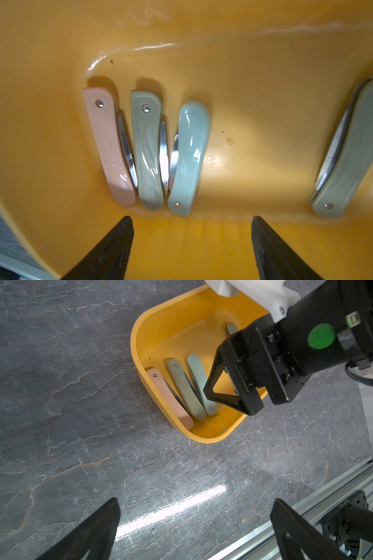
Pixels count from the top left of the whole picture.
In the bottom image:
> Depth check: is the spot at pixel (x=238, y=497) in front of the box at (x=166, y=318) from the camera's point of view? Write 1 for yes and 0 for no.
0
> Which of the spot at pixel (x=235, y=367) and the spot at pixel (x=81, y=370) is the camera farther from?
spot at pixel (x=81, y=370)
> Depth of the spot at pixel (x=347, y=297) from the viewer in cm?
9
> Can you estimate how far the box at (x=166, y=318) is from the spot at pixel (x=243, y=512) in cm?
31
> From this vantage point, how far off is the spot at pixel (x=181, y=354) in cm?
25
> Depth to the spot at pixel (x=243, y=512), please. (Unit: cm)
28
